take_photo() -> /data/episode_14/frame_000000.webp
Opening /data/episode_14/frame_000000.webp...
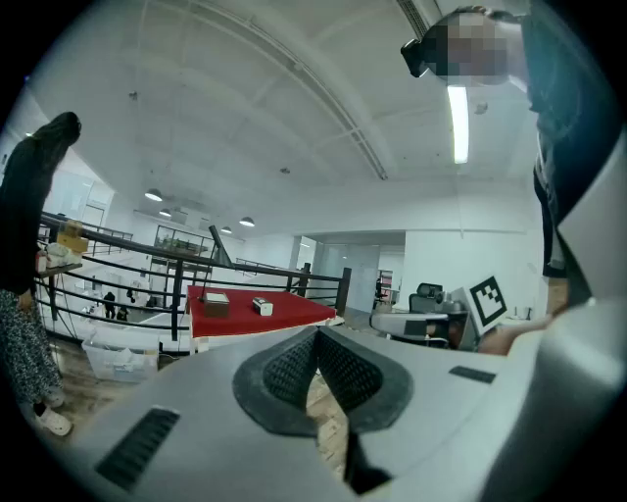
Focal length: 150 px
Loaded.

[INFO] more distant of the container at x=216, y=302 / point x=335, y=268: Point x=335, y=268.
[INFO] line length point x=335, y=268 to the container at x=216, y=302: 487 cm.
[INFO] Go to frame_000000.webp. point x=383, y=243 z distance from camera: 458 cm.
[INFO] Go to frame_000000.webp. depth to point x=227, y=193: 518 cm.
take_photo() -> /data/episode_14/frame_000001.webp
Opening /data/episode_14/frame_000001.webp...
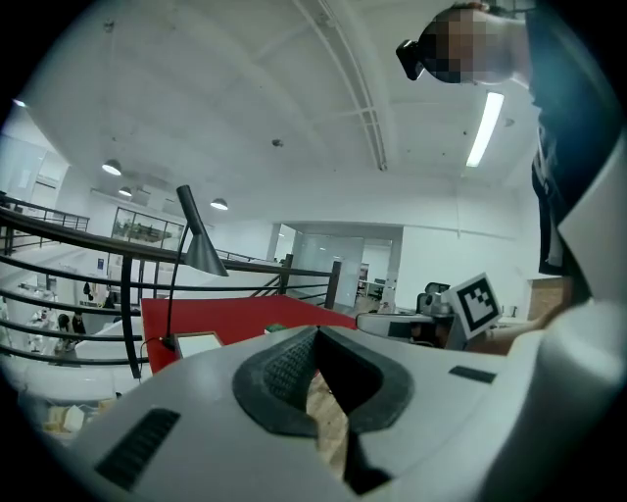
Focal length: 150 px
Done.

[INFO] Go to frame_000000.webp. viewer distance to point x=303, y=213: 458 cm.
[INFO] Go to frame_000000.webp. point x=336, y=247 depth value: 554 cm.
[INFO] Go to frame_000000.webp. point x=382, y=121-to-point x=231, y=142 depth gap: 100 cm.
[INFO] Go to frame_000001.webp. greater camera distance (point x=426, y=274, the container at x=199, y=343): Point x=426, y=274.
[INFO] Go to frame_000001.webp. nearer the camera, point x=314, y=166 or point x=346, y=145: Point x=346, y=145.
